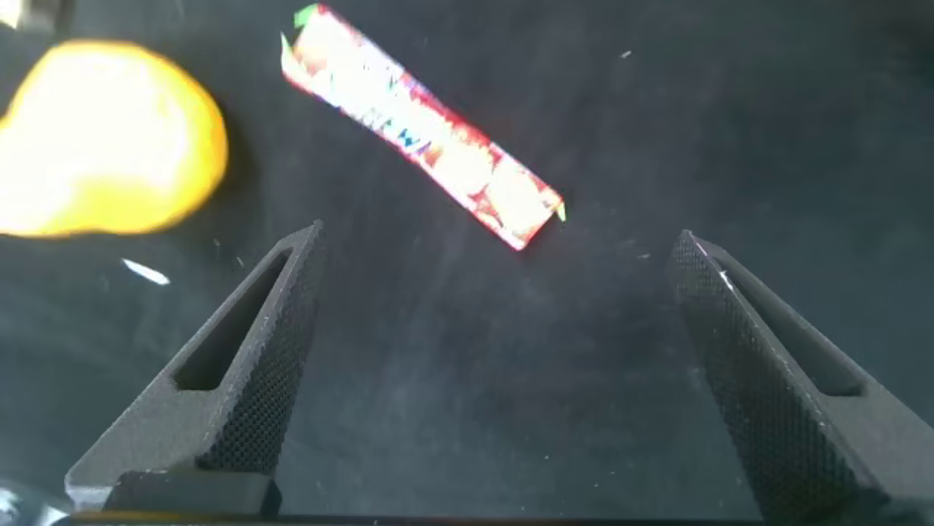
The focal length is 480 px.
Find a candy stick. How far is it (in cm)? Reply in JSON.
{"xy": [421, 127], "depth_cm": 19.2}
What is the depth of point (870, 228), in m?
0.209
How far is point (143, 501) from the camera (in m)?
0.062
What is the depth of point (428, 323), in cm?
24.3
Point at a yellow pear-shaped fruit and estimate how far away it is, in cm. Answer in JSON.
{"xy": [105, 139], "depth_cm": 16.4}
